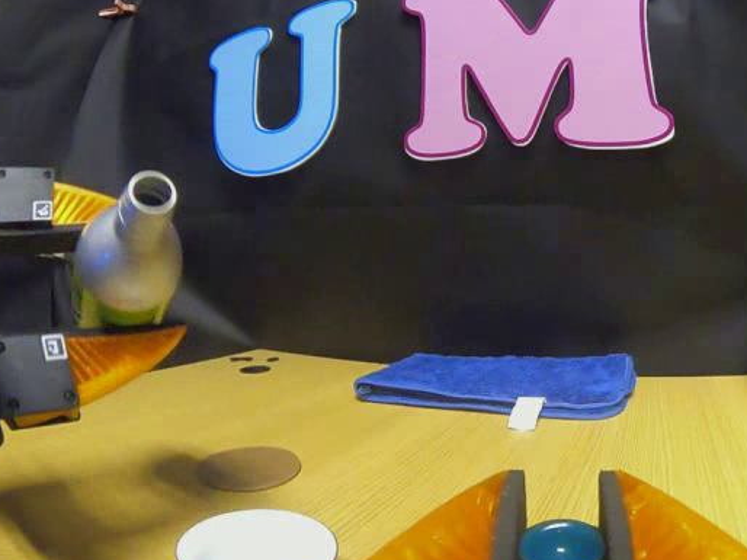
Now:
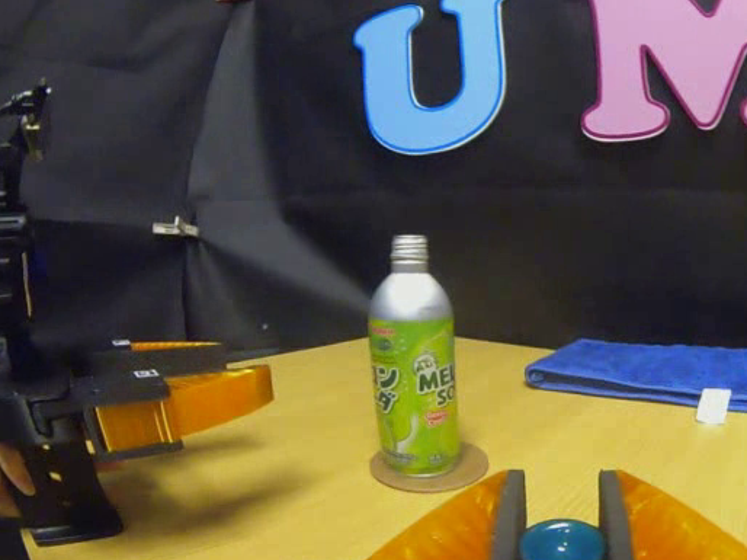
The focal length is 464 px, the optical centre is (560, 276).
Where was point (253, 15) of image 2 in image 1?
[129, 32]
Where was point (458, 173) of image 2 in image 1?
[294, 194]
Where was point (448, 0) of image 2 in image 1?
[295, 23]
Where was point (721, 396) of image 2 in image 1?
[534, 404]
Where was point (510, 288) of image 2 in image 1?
[341, 305]
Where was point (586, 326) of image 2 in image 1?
[415, 340]
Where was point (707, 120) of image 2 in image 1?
[521, 136]
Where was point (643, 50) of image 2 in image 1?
[465, 69]
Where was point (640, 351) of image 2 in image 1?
[467, 364]
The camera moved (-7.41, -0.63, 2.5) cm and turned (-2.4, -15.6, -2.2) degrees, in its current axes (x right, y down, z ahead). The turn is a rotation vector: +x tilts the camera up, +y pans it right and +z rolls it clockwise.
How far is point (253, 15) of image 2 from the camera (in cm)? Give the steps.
Match in image 1: (129, 32)
Lens distortion: too large to triangulate
Depth by eye ≈ 77.0 cm
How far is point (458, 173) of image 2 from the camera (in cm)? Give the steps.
Match in image 1: (294, 194)
Lens distortion: too large to triangulate
Depth by eye ≈ 74.4 cm
